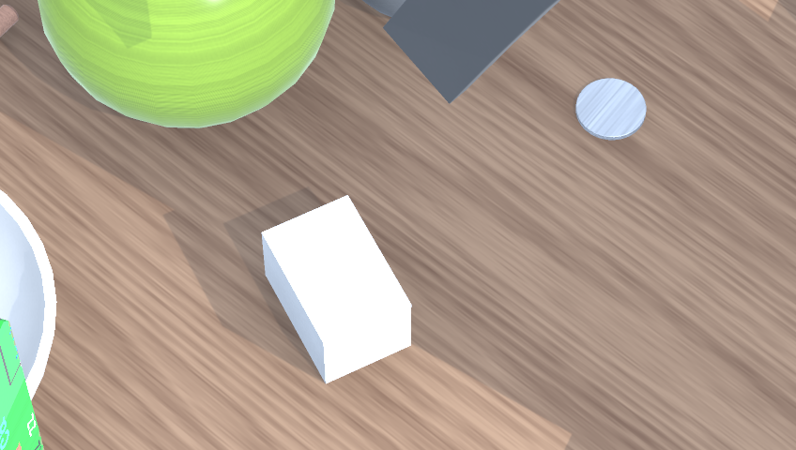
The coin @ (x=610, y=109) sits 761 millimeters from the camera.
The 3D distance between the coin @ (x=610, y=109) and the block @ (x=337, y=289) comes to 108 millimeters.
Along the camera's viewing axis, the block @ (x=337, y=289) is 706 millimeters out.
The depth of pixel (x=443, y=55) is 516 millimeters.
The picture puts pixel (x=283, y=122) at a depth of 761 millimeters.
From the viewpoint of this photo, pixel (x=465, y=274) is 736 millimeters away.
The distance from the camera to pixel (x=380, y=26) is 778 millimeters.
The straight-line distance between pixel (x=380, y=26) and pixel (x=443, y=55) is 264 millimeters.
